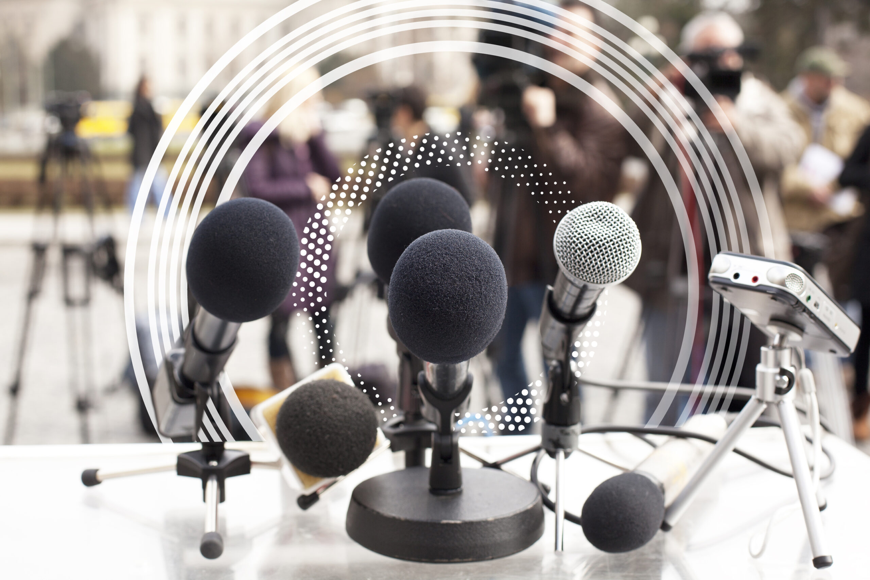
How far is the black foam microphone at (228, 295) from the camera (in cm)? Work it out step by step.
Edges: (255, 198), (195, 439)
True size across the view: about 21.8 cm
Size in the image = sqrt((255 - 195)^2 + (439 - 198)^2) = 248 px
Focal length: about 780 px
Depth = focal length * true size / size in the image = 780 * 21.8 / 248 = 68.6 cm
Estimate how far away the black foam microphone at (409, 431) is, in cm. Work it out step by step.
Edges: (443, 182), (392, 450)
True size across the view: about 27.1 cm
Size in the image = sqrt((443 - 392)^2 + (450 - 182)^2) = 273 px
Depth = focal length * true size / size in the image = 780 * 27.1 / 273 = 77.4 cm
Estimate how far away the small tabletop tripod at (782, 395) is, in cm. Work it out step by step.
Edges: (777, 334), (821, 568)
True size across the view: about 22.5 cm
Size in the image = sqrt((821 - 777)^2 + (568 - 334)^2) = 238 px
Depth = focal length * true size / size in the image = 780 * 22.5 / 238 = 73.7 cm
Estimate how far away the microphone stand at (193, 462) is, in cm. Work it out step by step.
Edges: (194, 325), (89, 486)
True size across the view: about 19.2 cm
Size in the image = sqrt((194 - 89)^2 + (486 - 325)^2) = 192 px
Depth = focal length * true size / size in the image = 780 * 19.2 / 192 = 78.0 cm
